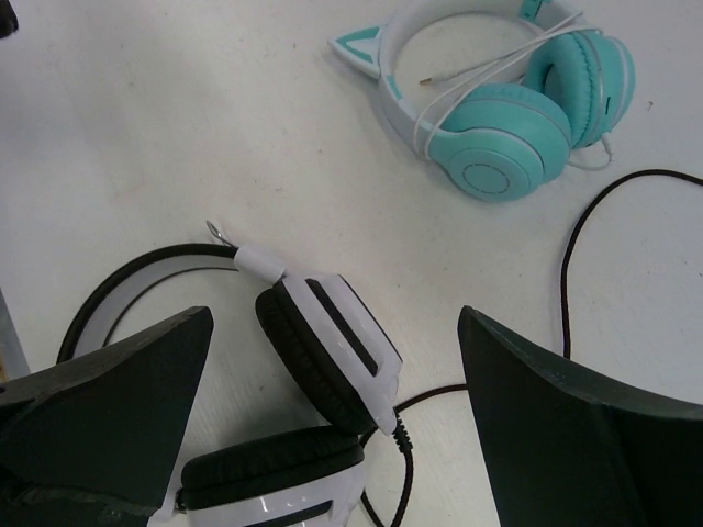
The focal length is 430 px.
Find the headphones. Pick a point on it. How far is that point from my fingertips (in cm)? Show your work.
Where the fingertips would meet: pixel (333, 317), depth ≈ 14.9 cm
Headphones: pixel (506, 137), depth ≈ 27.0 cm
Forward = object depth − fingertip depth = 27.0 − 14.9 = 12.1 cm
Right of the fingertips ≈ 10.4 cm
Down from the fingertips ≈ -10.0 cm
Distance = √(forward² + right² + down²) = √(12.1² + 10.4² + (-10.0)²) = 18.8 cm
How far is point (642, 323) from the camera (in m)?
0.33
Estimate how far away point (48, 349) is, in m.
0.29
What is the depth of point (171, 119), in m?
0.33
